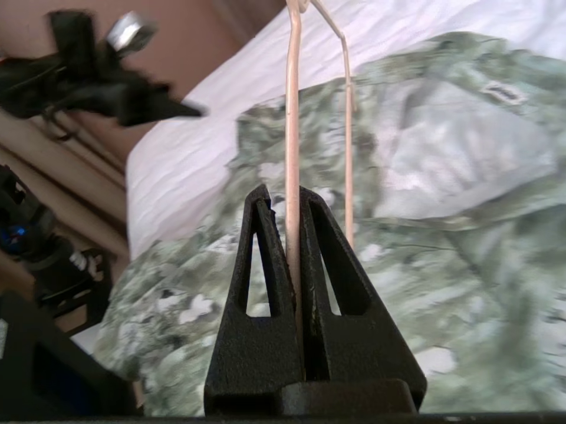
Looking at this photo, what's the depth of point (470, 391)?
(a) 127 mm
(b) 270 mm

b

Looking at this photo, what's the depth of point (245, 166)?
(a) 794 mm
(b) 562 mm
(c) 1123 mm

b

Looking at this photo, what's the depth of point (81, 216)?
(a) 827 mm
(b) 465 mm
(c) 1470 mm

c

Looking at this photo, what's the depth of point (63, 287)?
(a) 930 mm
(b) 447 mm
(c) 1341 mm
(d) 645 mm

d

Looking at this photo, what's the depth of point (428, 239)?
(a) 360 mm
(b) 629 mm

a

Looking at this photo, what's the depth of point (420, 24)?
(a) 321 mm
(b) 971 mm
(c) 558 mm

c

